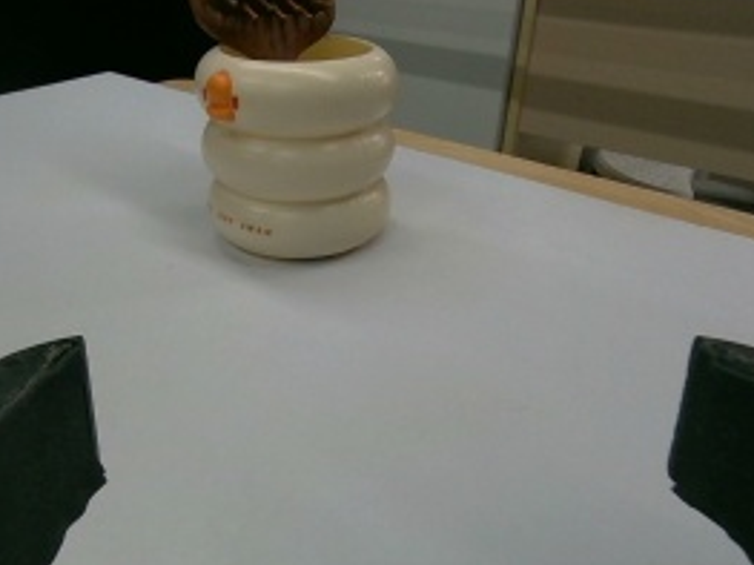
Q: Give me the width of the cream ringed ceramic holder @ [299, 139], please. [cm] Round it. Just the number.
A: 9
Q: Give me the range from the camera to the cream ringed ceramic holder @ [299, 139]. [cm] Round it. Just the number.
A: 29
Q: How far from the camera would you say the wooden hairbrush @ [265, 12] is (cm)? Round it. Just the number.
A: 30
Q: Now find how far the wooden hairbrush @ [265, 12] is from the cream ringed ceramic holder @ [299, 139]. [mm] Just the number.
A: 68
